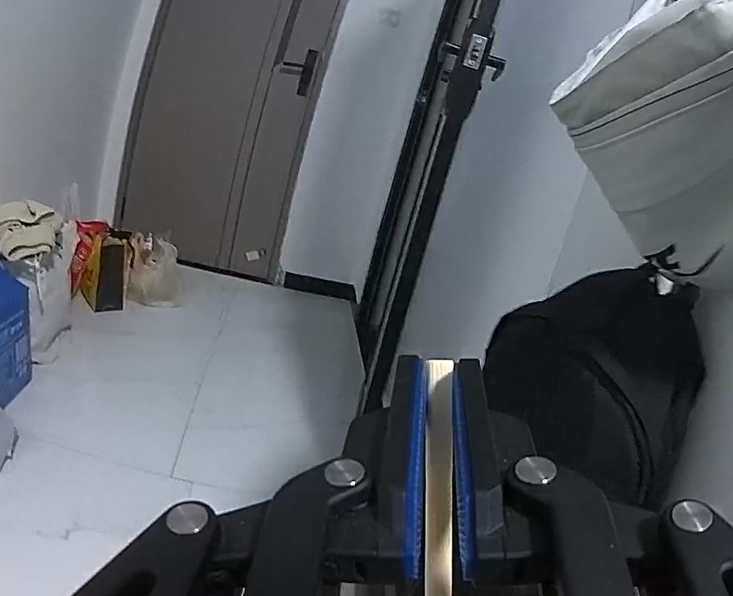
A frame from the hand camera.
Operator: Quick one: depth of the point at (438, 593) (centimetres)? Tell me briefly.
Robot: Somewhere near 11 cm.
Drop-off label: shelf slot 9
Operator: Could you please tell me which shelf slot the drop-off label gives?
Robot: The label gives shelf slot 9.
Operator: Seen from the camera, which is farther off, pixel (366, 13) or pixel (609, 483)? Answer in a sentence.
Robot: That's pixel (366, 13).
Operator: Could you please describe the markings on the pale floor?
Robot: The floor has thin, darker lines running across it, like the joints between large tiles.
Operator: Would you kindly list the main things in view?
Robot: Doors, bags, a blue box, a tiled floor and a gripper.
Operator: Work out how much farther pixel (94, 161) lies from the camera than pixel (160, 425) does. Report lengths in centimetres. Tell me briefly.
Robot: Close to 72 cm.
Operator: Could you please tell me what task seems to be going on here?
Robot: The gripper seems to be holding a thin, pale strip upright between its jaws, though its purpose isn't clear.
